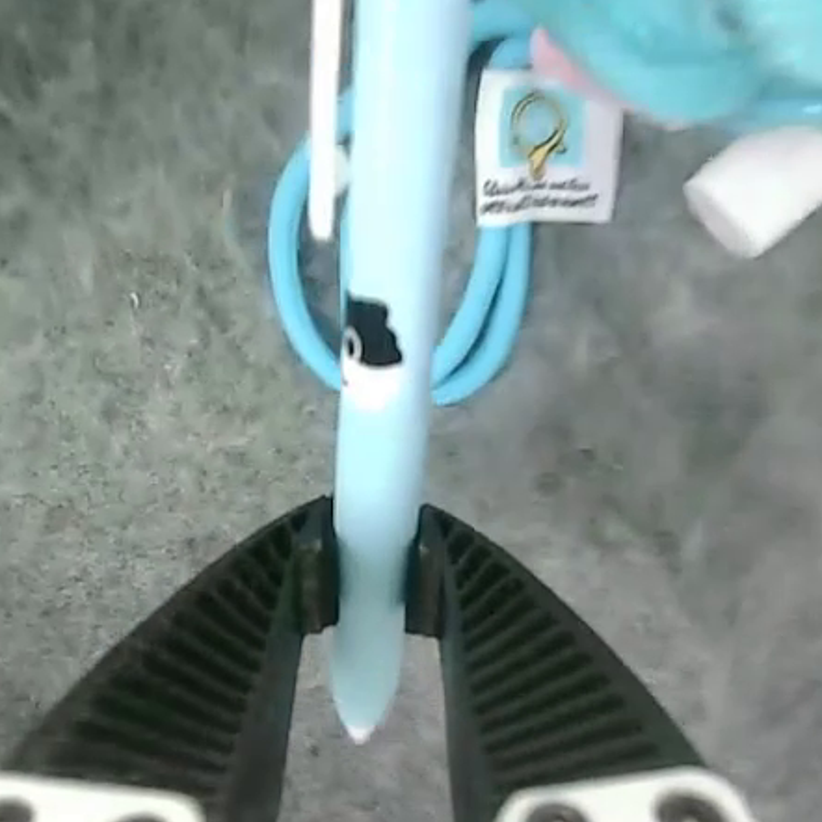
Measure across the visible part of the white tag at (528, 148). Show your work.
True span: about 2.9 cm
Edges: (475, 148), (620, 148)
Span in pixels = 620 - 475 = 145 px
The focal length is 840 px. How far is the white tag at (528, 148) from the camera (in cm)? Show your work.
Distance from the camera = focal length * true span / span in pixels = 840 * 2.9 / 145 = 16.8 cm
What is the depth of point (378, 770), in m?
0.20
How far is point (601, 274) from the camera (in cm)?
17.5
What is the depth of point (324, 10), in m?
0.16
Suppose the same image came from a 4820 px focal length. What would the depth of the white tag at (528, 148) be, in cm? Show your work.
Distance from the camera = focal length * true span / span in pixels = 4820 * 2.9 / 145 = 96.4 cm
